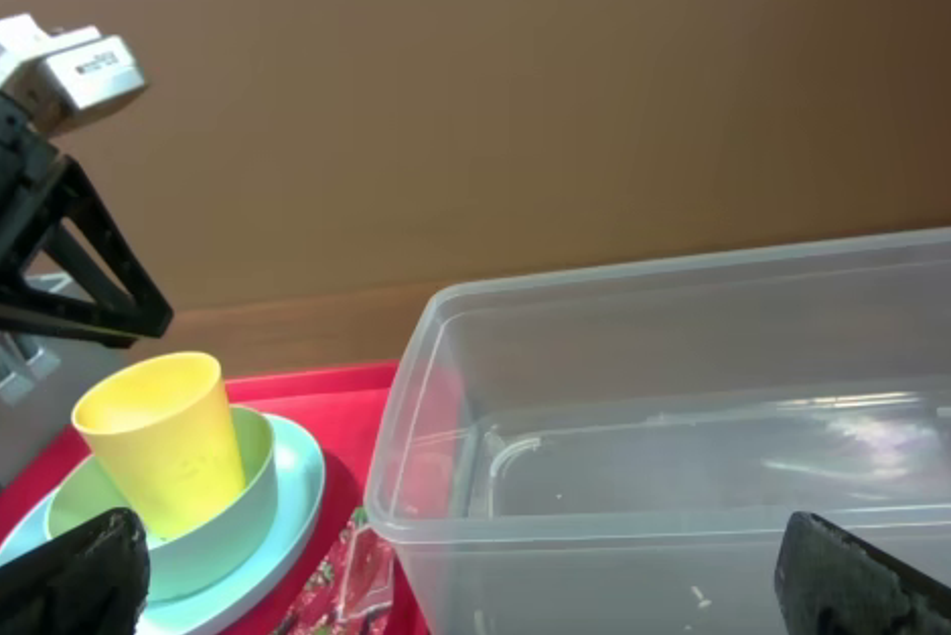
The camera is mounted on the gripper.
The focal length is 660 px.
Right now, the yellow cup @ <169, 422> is 26.0 centimetres from the gripper tips.
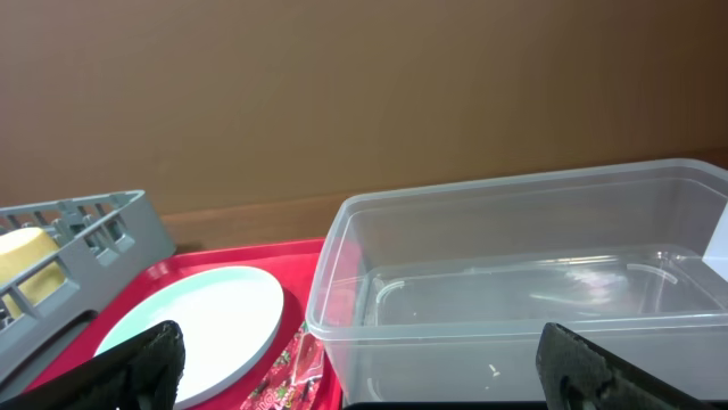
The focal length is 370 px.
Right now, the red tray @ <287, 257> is 39.3 centimetres from the gripper tips.
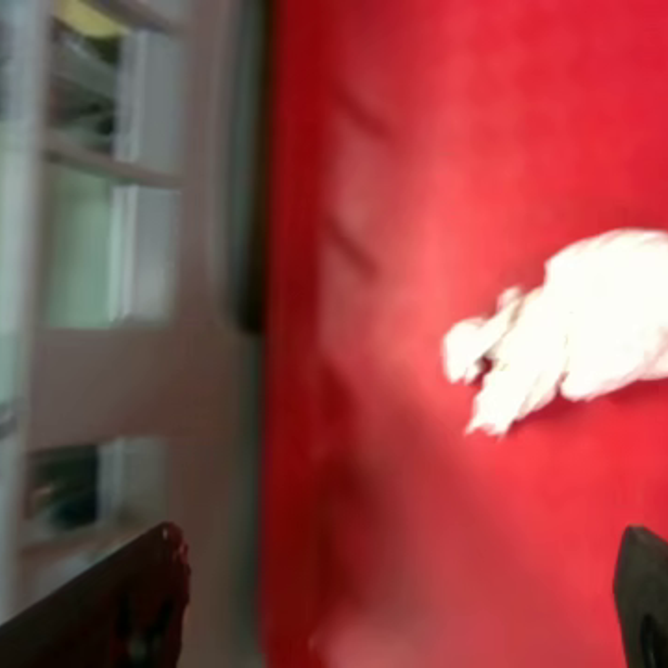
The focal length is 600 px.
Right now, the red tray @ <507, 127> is 15.2 centimetres from the gripper tips.
